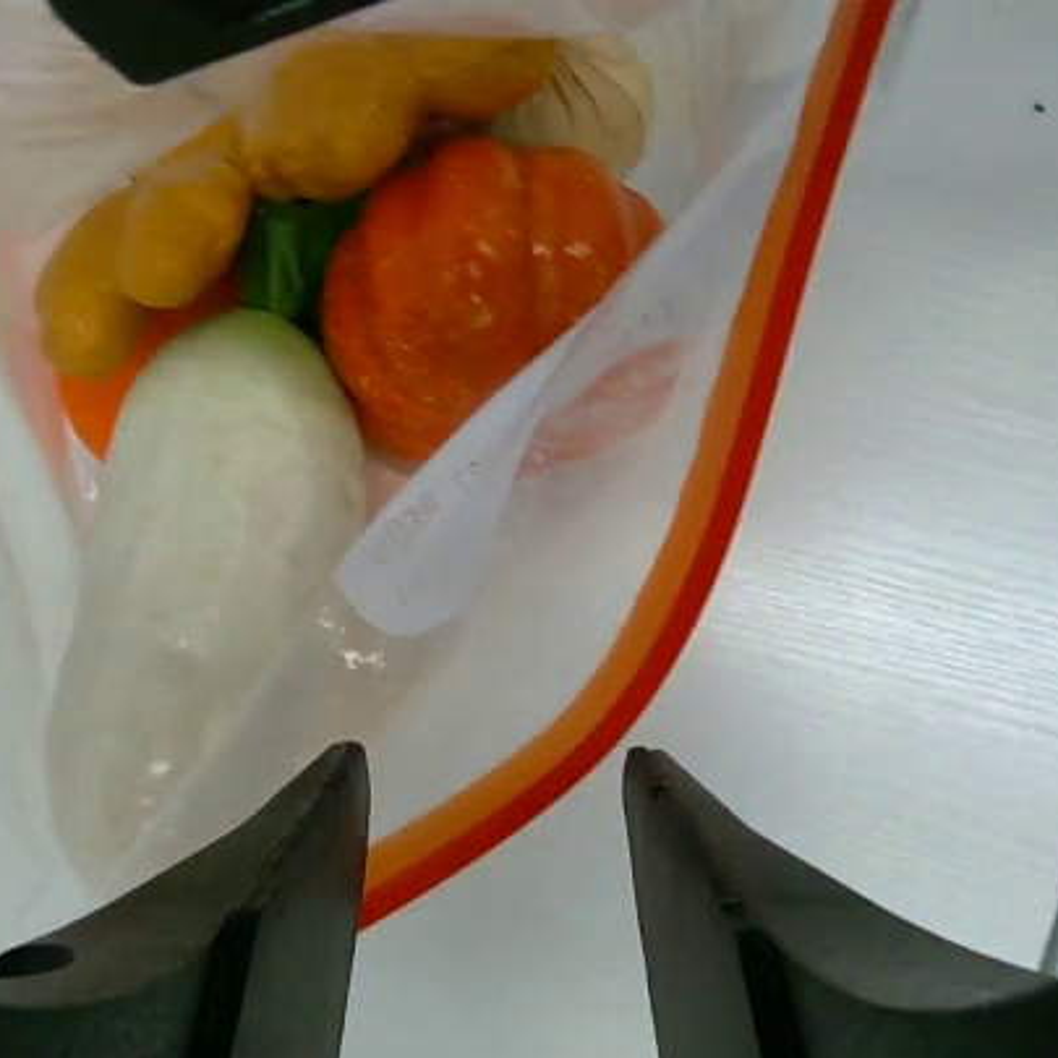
Query: Does a 30 mm opening suffice to grasp the food located at (479, 249) across its width?
Result: No.
Query: Along its longest axis, how long is the food located at (479, 249)? Roughly is fine. Answer in a sentence.
Result: My estimate is 73 mm.
